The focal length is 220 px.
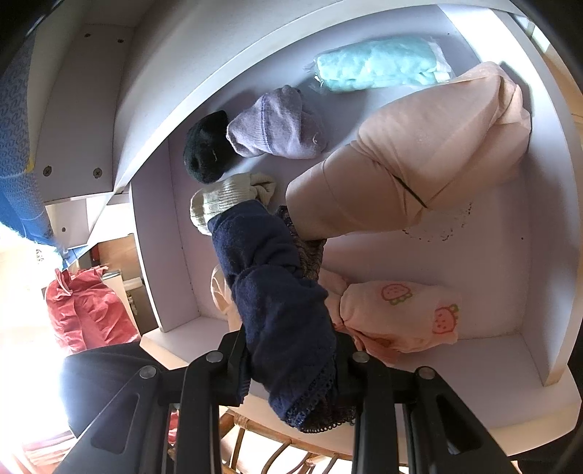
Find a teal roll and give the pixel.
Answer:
[379,66]

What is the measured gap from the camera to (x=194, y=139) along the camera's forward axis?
9.75 inches

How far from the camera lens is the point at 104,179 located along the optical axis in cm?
25.2

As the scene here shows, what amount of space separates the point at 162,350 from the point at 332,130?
0.367 m

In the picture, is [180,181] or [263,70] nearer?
[263,70]

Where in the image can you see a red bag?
[87,310]

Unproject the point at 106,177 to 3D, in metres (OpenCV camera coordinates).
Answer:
(-0.288, -0.120, 0.253)

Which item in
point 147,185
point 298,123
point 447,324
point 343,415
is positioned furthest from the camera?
point 147,185

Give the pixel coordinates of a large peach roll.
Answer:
(419, 153)

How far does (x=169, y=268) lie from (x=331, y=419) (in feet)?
1.225

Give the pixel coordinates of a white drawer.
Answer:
[510,277]

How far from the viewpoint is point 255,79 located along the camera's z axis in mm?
224

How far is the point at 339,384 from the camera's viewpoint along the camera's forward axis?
65 mm

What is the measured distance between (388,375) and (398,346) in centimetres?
11.7

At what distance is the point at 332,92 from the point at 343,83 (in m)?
0.018

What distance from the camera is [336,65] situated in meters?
0.150

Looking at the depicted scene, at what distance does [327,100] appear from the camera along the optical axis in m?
0.186

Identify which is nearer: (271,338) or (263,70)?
(271,338)

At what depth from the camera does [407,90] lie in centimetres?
14.1

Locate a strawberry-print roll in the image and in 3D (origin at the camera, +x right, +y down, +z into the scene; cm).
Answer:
(401,314), at (9.0, 4.8, 15.6)

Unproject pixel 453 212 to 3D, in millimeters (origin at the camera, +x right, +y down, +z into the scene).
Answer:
(143, -35, 152)

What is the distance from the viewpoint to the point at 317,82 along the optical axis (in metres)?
0.184
